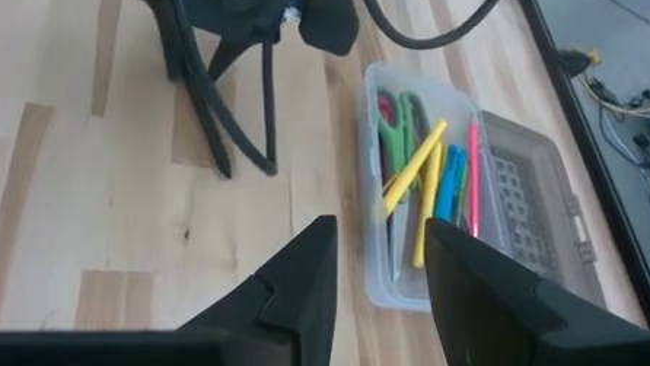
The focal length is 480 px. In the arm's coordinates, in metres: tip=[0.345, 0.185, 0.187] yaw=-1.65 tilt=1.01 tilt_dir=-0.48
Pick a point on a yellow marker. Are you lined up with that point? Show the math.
Yellow marker: at (405, 177)
Where the gripper would land, going straight down: (160, 348)
Gap right in the picture ≈ 0.162 m
Gap up in the picture ≈ 0.140 m
Picture right, in the arm's axes = (cos(yaw), sin(yaw)) = (cos(-1.65), sin(-1.65)) = (-0.079, -0.997)
Picture up, in the arm's axes = (-sin(yaw), cos(yaw)) = (0.997, -0.079)
Move = gap right · picture right + gap up · picture up = 0.162 · (-0.079, -0.997) + 0.140 · (0.997, -0.079) = (0.127, -0.173) m
Goal = tip + move = (0.345, 0.185) + (0.127, -0.173) = (0.472, 0.012) m
Distance to move = √(0.127² + (-0.173)²) = 0.215 m
Lined up (within 0.02 m)? 0.215 ≥ 0.02, so no
